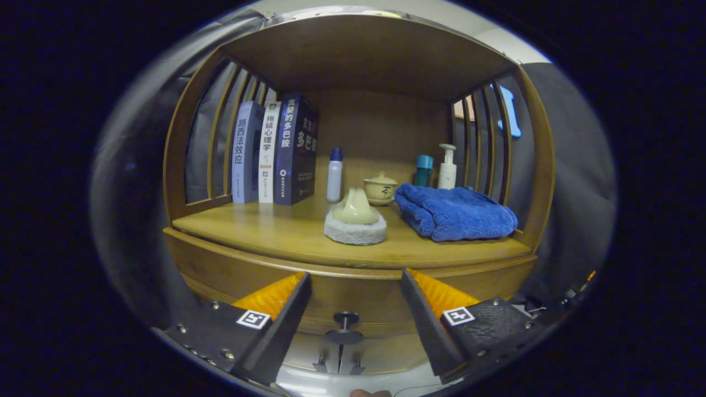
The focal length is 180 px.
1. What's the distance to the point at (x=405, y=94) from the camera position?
41.9 cm
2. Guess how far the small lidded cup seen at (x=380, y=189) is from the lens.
38.0 cm
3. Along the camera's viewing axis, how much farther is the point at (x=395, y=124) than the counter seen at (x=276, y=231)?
24.9 cm
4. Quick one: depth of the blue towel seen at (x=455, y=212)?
19.9 cm
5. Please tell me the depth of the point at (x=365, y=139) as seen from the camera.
46.5 cm
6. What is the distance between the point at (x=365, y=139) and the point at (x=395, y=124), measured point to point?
10.2 cm
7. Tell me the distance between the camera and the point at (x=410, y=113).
44.4 cm
